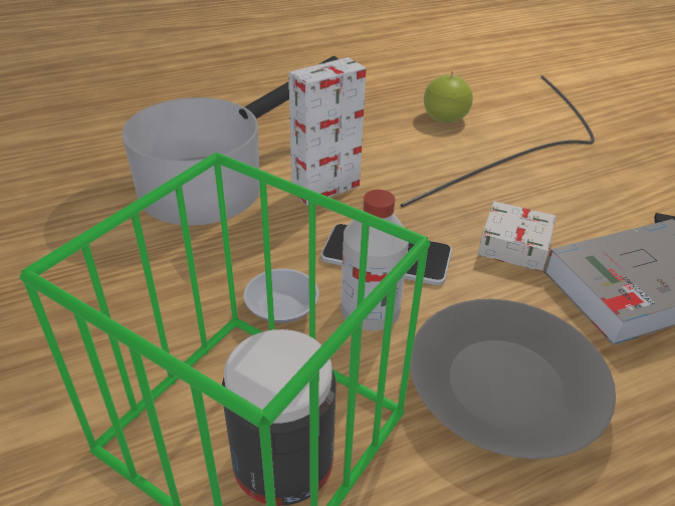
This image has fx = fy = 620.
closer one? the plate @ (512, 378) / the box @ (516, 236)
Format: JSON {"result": "plate"}
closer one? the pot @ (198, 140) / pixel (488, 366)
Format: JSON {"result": "pixel (488, 366)"}
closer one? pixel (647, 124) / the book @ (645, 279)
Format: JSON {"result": "book @ (645, 279)"}
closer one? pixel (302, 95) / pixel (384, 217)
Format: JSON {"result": "pixel (384, 217)"}
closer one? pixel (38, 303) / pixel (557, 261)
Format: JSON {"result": "pixel (38, 303)"}
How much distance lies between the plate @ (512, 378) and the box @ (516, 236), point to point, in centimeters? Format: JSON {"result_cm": 19.8}
